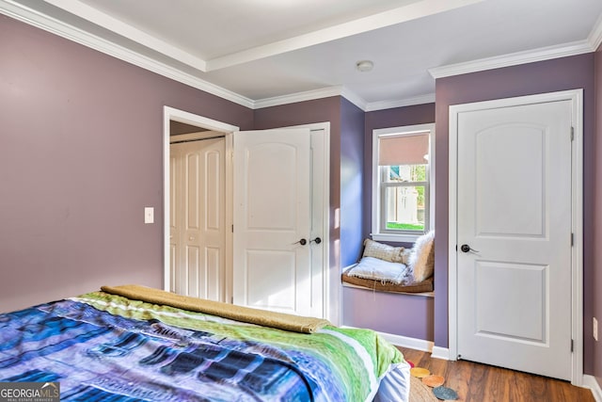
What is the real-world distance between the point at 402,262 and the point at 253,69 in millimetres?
2313

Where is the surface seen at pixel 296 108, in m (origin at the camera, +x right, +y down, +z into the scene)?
(-0.04, -0.93, 3.39)

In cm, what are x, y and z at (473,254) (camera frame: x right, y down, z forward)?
(133, 41, 257)

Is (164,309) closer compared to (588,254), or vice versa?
(164,309)

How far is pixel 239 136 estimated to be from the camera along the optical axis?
3.32 m

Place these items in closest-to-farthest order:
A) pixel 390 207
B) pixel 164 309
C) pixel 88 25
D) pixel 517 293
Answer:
pixel 164 309 → pixel 88 25 → pixel 517 293 → pixel 390 207

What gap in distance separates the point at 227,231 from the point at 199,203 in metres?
0.54

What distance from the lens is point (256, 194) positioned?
3.26 m

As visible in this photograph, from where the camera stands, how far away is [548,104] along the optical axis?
2338 millimetres

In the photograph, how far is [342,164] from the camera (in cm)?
322

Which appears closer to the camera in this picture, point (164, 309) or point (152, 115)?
point (164, 309)

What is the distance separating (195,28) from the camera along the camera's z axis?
227 cm

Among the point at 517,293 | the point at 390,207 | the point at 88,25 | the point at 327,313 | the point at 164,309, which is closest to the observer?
the point at 164,309

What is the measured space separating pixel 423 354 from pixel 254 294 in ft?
5.22

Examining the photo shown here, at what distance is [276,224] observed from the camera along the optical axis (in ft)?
10.5

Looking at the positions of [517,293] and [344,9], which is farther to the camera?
[517,293]

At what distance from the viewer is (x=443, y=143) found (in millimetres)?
2691

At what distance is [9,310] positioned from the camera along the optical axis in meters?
1.80

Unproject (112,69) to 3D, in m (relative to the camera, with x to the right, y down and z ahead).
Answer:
(-1.30, -0.91, 2.30)

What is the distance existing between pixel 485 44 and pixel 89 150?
2723 millimetres

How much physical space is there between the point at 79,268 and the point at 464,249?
2.71 metres

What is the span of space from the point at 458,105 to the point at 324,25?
4.00ft

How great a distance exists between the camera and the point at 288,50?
2.42m
